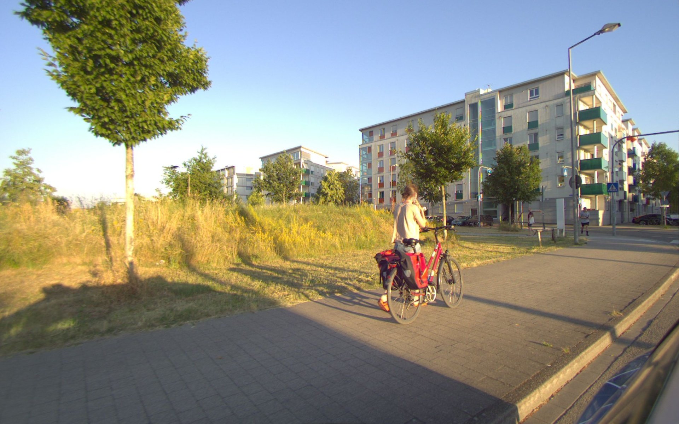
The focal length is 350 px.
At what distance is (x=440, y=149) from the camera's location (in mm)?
13506

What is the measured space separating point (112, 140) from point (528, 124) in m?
50.8

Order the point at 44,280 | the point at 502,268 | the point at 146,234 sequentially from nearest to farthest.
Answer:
1. the point at 44,280
2. the point at 502,268
3. the point at 146,234

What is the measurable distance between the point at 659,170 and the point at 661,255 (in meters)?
41.2

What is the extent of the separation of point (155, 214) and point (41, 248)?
330cm

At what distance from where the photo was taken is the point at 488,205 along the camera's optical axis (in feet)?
169

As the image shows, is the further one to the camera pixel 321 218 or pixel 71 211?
pixel 321 218

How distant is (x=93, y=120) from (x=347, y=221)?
1082 centimetres

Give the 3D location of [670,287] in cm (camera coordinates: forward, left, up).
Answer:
(677, -647, -147)

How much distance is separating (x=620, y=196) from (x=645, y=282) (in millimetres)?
54175

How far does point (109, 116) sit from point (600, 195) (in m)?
48.7

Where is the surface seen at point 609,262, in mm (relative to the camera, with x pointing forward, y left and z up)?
(9263, -7252, -1385)

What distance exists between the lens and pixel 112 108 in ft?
15.7

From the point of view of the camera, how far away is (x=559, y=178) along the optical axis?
43.2 metres

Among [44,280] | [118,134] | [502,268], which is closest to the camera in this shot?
[118,134]

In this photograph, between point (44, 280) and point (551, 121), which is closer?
point (44, 280)

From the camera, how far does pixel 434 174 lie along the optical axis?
47.4ft

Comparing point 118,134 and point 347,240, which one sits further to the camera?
point 347,240

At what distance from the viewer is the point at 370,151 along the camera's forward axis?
6782 cm

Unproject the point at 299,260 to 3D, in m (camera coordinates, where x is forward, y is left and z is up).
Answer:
(9.86, 0.99, -1.42)

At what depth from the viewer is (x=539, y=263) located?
9.14 meters

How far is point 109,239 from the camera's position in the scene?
8098mm

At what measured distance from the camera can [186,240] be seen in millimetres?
9333
